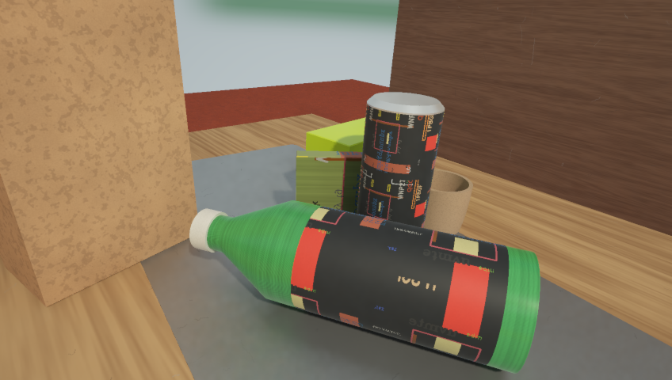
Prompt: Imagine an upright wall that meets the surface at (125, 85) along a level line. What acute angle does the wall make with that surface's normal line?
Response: about 90 deg

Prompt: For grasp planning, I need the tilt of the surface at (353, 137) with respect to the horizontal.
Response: about 0 deg

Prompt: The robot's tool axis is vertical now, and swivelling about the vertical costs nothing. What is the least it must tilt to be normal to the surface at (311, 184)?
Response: about 90 deg

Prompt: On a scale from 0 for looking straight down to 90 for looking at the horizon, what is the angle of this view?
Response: about 65 deg

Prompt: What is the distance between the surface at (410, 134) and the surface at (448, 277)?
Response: about 9 centimetres

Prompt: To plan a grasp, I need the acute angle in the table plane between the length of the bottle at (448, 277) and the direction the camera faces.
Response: about 72 deg

